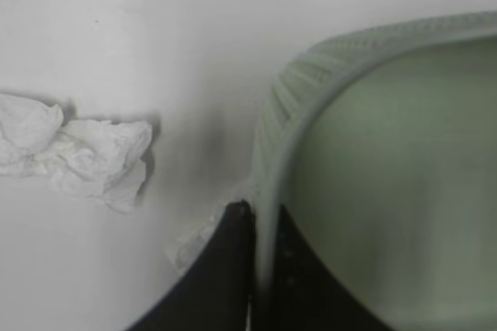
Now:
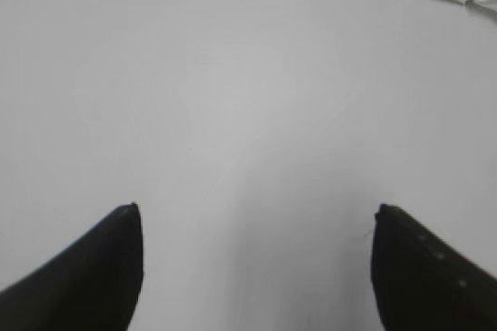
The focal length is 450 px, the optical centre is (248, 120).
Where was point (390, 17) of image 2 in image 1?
out of view
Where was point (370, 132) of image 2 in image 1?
out of view
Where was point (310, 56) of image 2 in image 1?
out of view
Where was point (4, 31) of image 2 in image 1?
out of view
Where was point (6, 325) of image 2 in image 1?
on the gripper
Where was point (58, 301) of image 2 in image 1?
on the gripper
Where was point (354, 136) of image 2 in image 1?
out of view
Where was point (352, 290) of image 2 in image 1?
out of view
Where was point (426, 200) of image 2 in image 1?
out of view
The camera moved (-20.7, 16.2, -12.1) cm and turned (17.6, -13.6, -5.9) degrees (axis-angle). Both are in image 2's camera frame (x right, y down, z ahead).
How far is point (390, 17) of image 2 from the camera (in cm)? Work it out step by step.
Same point in image 1: out of view, so can't triangulate
Depth ≈ 33.9 cm
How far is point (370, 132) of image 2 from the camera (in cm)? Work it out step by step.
Same point in image 1: out of view, so can't triangulate
Depth ≈ 32.7 cm
